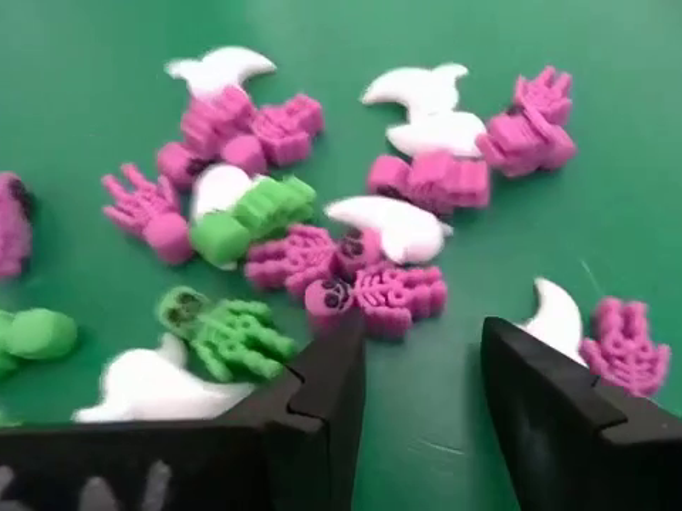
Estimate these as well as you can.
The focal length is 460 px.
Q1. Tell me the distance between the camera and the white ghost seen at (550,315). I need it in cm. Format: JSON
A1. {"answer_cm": 11.1}

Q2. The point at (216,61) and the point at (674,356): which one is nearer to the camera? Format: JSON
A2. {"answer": "point at (674,356)"}

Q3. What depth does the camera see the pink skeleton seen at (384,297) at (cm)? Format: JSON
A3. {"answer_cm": 11.5}

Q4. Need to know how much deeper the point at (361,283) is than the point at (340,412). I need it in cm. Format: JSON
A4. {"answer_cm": 4.0}

